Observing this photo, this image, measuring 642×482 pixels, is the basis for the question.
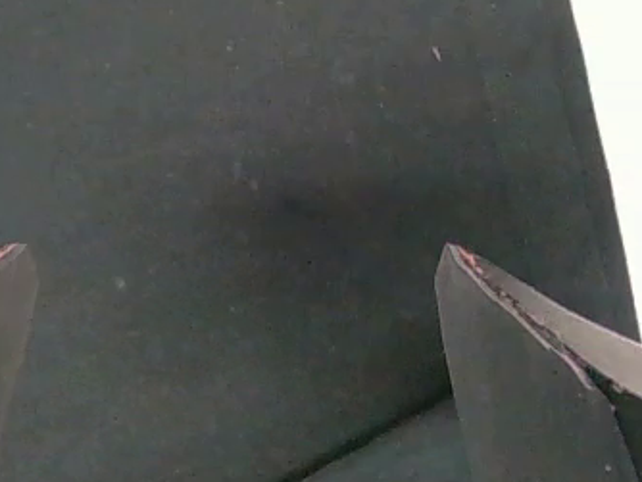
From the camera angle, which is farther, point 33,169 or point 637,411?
point 33,169

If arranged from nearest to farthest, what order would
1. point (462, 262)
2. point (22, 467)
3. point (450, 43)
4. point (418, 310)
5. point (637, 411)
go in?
point (637, 411) → point (462, 262) → point (450, 43) → point (418, 310) → point (22, 467)

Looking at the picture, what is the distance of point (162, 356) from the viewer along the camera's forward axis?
26.9 centimetres

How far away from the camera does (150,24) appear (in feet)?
0.763

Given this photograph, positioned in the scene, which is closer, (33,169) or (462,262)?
(462,262)

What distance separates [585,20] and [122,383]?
0.648 ft

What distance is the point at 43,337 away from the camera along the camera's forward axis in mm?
270

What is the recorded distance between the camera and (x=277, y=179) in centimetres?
24.6

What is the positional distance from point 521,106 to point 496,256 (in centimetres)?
4.9

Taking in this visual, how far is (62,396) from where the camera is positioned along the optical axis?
27.7 centimetres

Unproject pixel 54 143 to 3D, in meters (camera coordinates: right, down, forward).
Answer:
(-0.090, -0.033, 0.247)

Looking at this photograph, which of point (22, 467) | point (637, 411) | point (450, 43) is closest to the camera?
point (637, 411)

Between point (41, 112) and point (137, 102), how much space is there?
0.034 m

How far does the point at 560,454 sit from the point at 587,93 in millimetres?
162

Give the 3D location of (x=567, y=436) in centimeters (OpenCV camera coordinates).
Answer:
(2.9, 2.3, 9.2)

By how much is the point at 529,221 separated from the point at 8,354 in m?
0.166

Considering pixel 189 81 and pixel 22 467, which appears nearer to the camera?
pixel 189 81

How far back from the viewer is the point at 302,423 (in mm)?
273

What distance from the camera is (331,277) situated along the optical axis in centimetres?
25.5

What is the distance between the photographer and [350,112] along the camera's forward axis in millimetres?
237

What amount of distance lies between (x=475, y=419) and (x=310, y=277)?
0.425ft

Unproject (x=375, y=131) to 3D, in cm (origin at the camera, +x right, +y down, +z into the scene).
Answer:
(1.7, -3.5, 23.8)

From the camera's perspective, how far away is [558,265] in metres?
0.248
